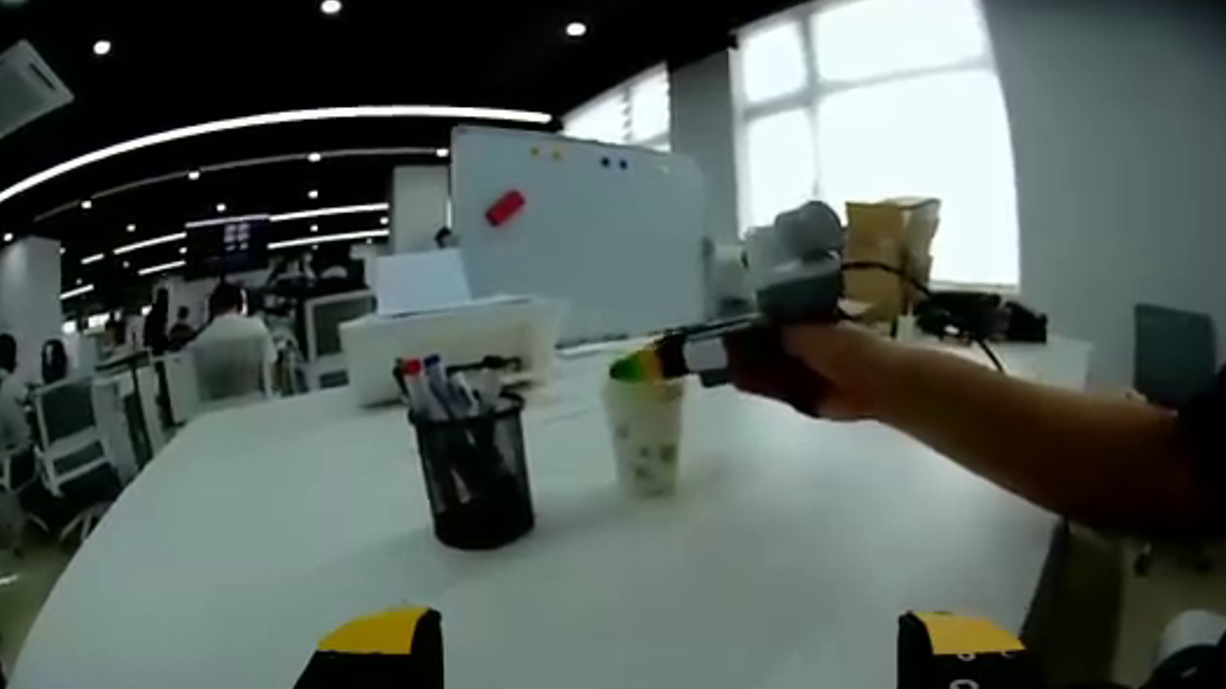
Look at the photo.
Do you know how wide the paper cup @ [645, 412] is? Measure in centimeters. Close to 5.5 centimeters.
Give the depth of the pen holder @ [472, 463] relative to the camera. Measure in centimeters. Maybe 31.4 centimeters.
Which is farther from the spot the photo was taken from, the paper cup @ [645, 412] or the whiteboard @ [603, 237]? Looks like the whiteboard.
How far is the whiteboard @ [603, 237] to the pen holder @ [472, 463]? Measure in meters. About 1.198 meters apart.
